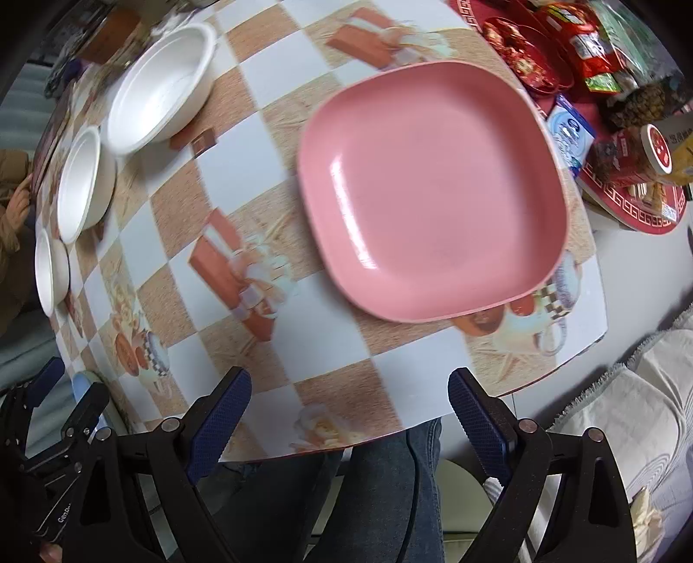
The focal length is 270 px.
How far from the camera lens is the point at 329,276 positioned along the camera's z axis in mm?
148

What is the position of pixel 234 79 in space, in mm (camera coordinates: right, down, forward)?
(-81, -154, 131)

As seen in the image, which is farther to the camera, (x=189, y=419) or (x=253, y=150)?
(x=253, y=150)

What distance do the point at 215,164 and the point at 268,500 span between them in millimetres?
476

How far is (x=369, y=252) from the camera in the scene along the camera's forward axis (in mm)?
140

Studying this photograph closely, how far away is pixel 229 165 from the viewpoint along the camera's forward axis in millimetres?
144

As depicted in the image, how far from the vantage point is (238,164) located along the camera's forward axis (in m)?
0.14

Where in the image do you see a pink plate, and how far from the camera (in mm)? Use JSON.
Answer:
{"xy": [433, 191], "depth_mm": 125}

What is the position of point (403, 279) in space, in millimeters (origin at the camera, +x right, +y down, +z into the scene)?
(29, -9, 139)

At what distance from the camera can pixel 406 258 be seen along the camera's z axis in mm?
136

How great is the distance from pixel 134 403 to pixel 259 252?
9.48 inches

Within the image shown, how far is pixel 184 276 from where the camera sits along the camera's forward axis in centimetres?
16.5

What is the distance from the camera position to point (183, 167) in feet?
0.49

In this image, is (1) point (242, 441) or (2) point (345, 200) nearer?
(2) point (345, 200)

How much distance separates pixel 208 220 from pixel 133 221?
91mm

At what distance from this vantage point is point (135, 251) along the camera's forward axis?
0.17 m

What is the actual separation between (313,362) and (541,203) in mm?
163

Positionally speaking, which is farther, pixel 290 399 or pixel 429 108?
pixel 290 399
